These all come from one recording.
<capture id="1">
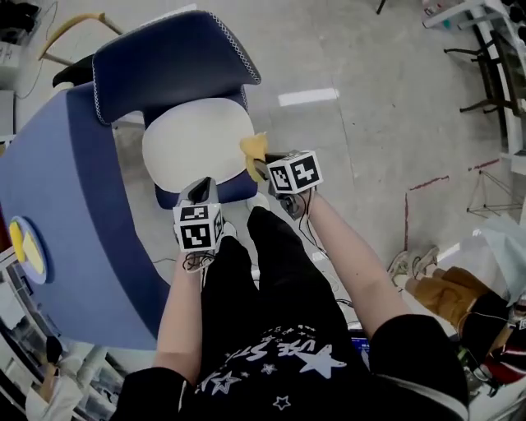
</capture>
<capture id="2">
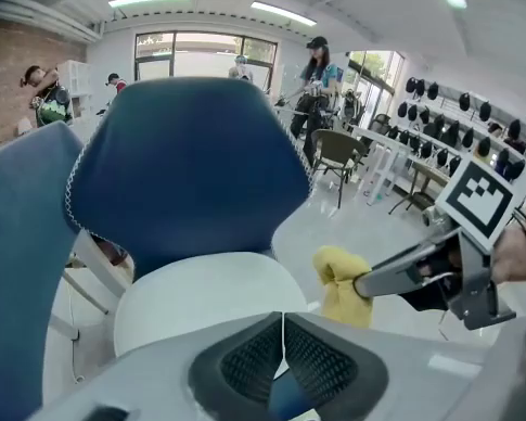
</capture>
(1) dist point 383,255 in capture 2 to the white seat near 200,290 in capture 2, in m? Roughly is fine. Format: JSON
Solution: {"result_m": 1.34}
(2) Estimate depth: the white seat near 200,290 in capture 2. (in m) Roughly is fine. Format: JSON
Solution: {"result_m": 0.32}
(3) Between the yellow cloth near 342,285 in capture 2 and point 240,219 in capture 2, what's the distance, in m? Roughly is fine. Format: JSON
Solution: {"result_m": 0.25}
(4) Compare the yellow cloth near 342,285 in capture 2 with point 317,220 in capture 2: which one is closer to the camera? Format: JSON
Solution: {"result": "yellow cloth near 342,285 in capture 2"}
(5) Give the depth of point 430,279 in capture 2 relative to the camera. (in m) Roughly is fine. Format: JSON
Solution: {"result_m": 0.09}
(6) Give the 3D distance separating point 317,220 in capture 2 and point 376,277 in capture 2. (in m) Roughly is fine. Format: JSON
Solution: {"result_m": 1.25}
